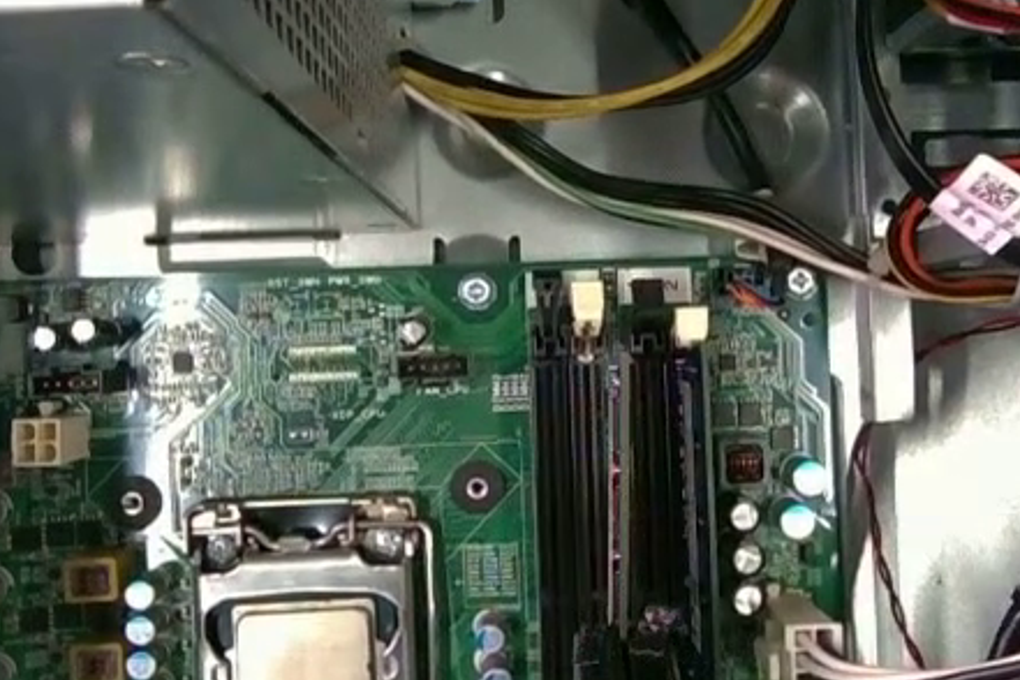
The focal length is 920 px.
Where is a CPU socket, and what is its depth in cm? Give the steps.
Position in the image: (318, 600)
Endpoints: (197, 657), (435, 643)
Size in pixels = √((435 - 197)² + (657 - 643)²) = 238 px
Physical size ≈ 5.0 cm
Depth = focal length · physical size / size in pixels = 920 · 5.0 / 238 = 19.3 cm
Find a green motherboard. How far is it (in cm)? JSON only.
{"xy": [126, 503], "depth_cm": 19.8}
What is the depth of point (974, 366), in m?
0.224
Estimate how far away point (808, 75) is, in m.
0.219
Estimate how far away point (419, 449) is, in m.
0.203
